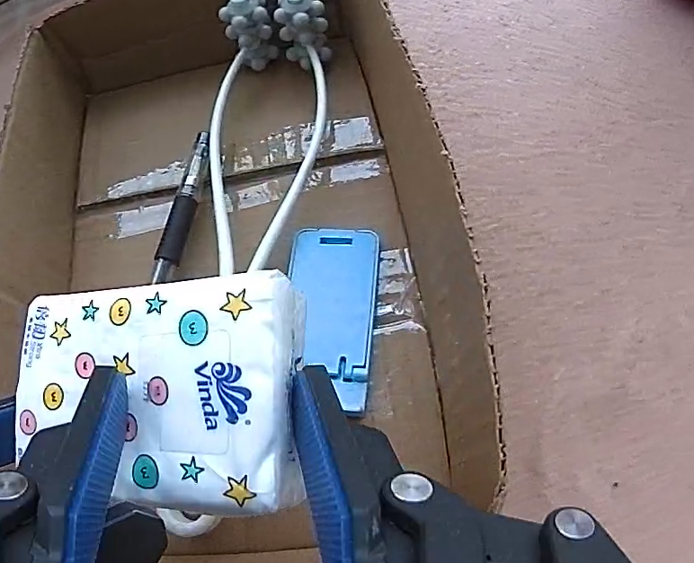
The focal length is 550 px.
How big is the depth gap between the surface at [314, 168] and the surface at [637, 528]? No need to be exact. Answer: 6 cm.
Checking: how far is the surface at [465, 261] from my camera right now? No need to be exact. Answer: 17 cm.
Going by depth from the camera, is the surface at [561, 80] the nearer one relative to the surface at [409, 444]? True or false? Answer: False.
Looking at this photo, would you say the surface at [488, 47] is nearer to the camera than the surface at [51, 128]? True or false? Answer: False.
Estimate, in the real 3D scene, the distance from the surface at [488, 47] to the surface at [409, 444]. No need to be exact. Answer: 20 cm.
